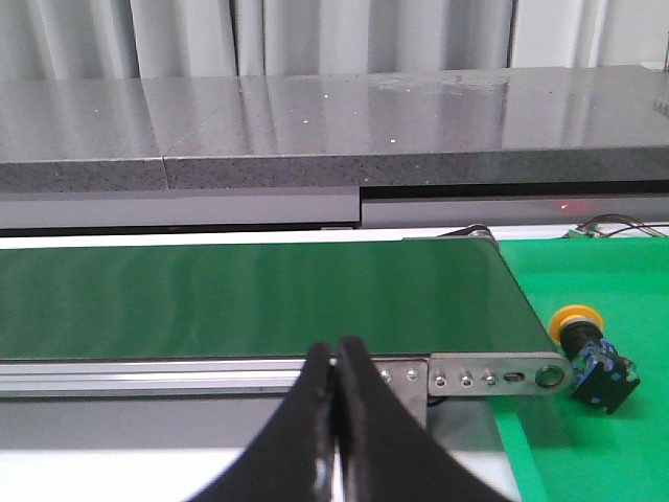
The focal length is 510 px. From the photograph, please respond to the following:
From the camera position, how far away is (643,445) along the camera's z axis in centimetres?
31.7

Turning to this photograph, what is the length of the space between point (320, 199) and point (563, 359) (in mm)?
372

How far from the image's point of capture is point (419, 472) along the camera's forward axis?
0.218 ft

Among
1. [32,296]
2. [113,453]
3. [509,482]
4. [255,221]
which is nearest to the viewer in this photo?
[509,482]

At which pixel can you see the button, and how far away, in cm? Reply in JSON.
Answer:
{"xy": [589, 355], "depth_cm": 34.3}

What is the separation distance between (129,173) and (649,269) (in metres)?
0.56

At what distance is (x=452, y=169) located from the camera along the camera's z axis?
58.0 centimetres

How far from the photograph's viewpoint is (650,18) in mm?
1031

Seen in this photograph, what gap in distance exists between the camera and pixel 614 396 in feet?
1.09

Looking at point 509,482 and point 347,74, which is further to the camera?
point 347,74

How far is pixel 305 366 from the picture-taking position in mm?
100

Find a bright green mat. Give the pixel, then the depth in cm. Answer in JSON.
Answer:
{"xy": [616, 438], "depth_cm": 32.3}

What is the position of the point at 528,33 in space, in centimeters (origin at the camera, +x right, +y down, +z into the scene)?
(38.5, -41.8, 104.6)

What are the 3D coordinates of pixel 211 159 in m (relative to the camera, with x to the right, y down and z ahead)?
(-0.144, -0.092, 0.583)

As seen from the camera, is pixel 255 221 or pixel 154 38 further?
pixel 154 38

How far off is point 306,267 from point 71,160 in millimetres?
351

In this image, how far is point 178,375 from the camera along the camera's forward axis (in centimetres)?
31.9

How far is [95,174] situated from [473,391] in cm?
48.9

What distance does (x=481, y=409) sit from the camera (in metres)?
0.36
